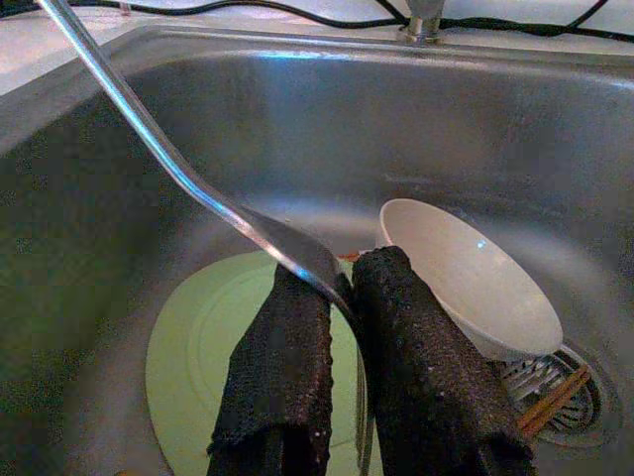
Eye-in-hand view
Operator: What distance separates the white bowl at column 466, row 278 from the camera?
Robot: 32.2 cm.
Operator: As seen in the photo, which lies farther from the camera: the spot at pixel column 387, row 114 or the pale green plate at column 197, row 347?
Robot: The spot at pixel column 387, row 114.
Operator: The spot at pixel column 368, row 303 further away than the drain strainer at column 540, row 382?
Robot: No.
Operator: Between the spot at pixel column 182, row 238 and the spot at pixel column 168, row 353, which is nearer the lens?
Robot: The spot at pixel column 168, row 353.
